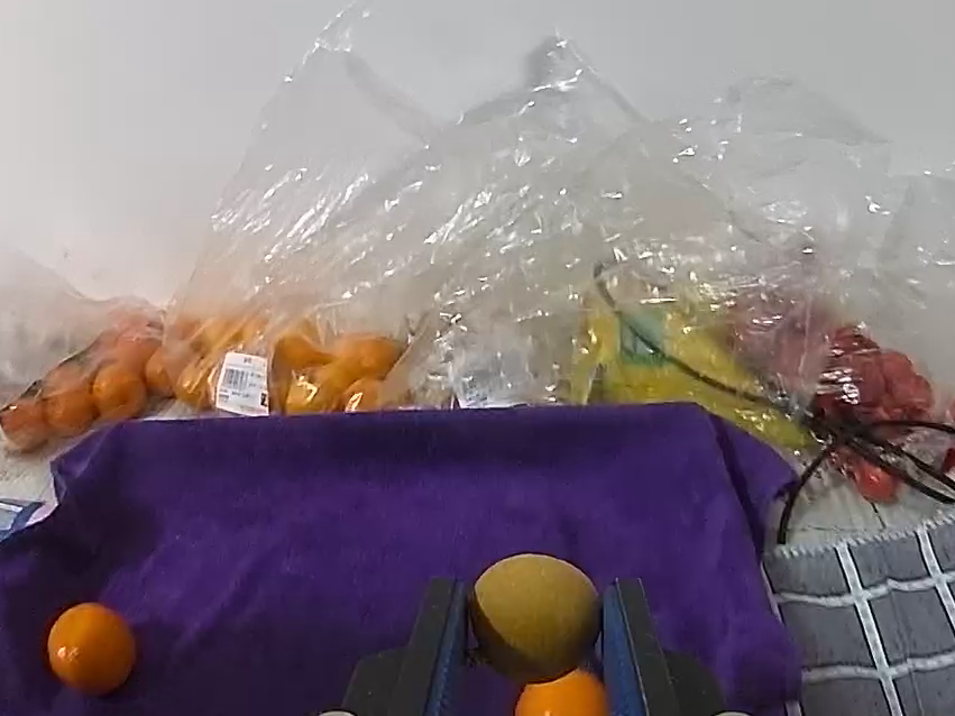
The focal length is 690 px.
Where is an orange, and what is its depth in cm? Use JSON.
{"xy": [86, 640], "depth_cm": 23.3}
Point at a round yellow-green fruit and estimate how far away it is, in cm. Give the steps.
Location: (535, 609)
Endpoints: (535, 553), (535, 682)
Size in pixels = 682 − 553 = 129 px
Actual size ≈ 2.3 cm
Depth = focal length × actual size ÷ size in pixels = 690 × 2.3 ÷ 129 = 12.3 cm
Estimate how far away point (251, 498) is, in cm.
34.3
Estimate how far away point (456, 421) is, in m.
0.340
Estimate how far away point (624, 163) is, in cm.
31.9
